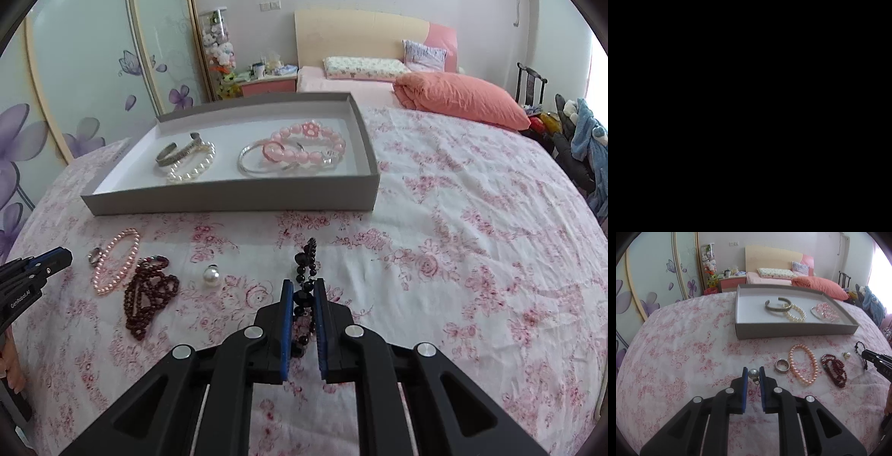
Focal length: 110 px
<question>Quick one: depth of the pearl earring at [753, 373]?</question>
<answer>About 11.8 cm.</answer>
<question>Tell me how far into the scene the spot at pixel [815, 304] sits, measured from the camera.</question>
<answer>About 29.1 cm.</answer>
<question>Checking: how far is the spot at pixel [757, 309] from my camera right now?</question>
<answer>About 24.7 cm.</answer>
